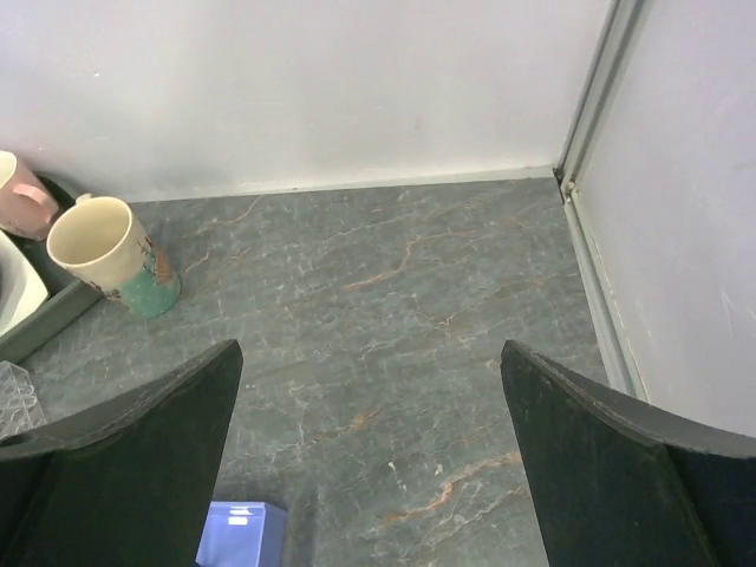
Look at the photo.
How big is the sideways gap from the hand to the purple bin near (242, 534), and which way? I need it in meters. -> Measured sideways from the fingers, the position of the purple bin is 0.127 metres to the left.
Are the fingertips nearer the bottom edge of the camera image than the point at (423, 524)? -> No.
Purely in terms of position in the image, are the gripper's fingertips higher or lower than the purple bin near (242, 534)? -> In the image, the gripper's fingertips appear higher than the purple bin near (242, 534).
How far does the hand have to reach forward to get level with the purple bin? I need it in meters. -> The purple bin lies ahead of the gripper tips, along the gripper axis, by 0.024 metres.
